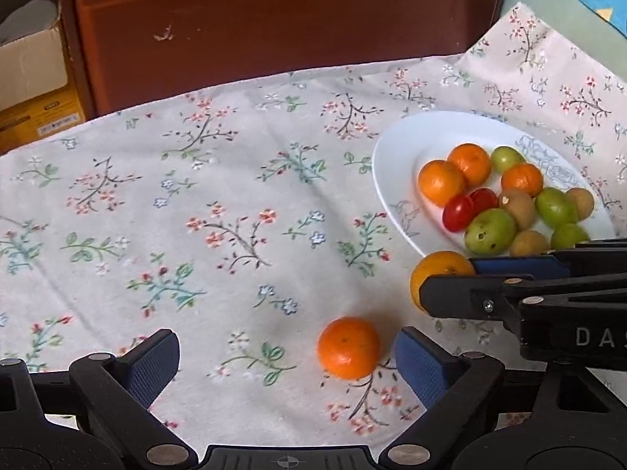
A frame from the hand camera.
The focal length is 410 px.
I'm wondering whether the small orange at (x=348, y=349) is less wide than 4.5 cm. Yes.
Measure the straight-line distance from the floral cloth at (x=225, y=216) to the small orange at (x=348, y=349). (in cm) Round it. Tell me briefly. 12 cm or so.
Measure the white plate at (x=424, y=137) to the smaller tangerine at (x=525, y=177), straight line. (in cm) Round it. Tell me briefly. About 9 cm, straight-line.
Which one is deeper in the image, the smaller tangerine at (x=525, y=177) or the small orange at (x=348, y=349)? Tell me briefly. That's the smaller tangerine.
